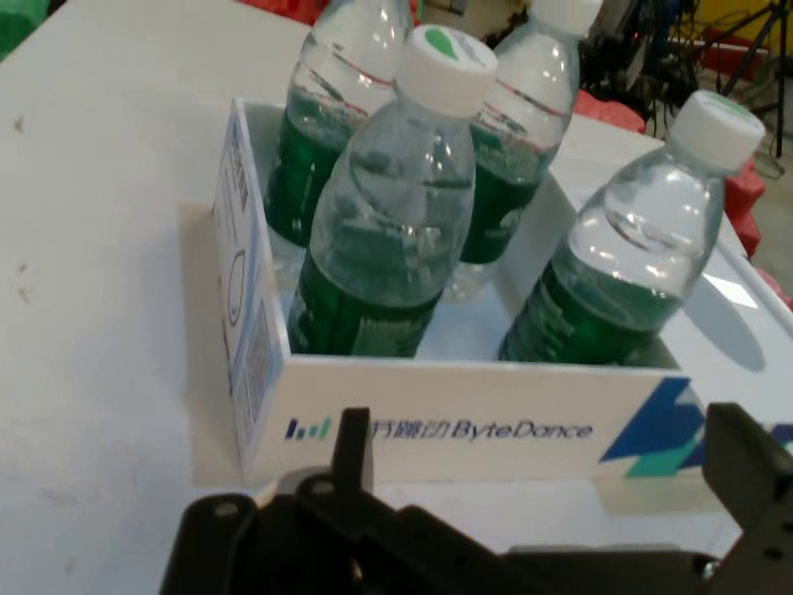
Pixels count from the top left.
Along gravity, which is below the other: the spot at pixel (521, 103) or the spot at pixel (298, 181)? spot at pixel (298, 181)
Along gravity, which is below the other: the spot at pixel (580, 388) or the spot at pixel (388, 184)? spot at pixel (580, 388)
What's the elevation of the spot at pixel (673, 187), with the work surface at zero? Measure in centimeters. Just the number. 16
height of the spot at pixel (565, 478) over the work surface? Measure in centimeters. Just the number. 0
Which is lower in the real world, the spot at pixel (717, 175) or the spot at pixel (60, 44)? spot at pixel (60, 44)
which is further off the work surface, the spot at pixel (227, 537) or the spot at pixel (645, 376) spot at pixel (227, 537)
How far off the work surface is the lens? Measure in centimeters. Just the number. 28
